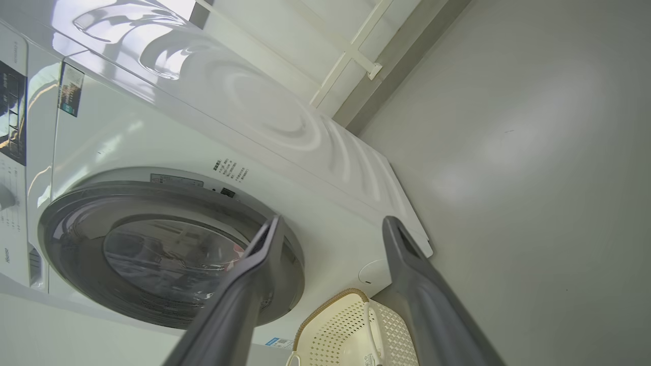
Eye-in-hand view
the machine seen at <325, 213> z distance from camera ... 45.0 centimetres
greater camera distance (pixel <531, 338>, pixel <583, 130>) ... pixel <583, 130>
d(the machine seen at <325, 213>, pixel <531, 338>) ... 37.5 centimetres
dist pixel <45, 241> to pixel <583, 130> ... 92.4 centimetres
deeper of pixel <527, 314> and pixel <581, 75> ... pixel <581, 75>
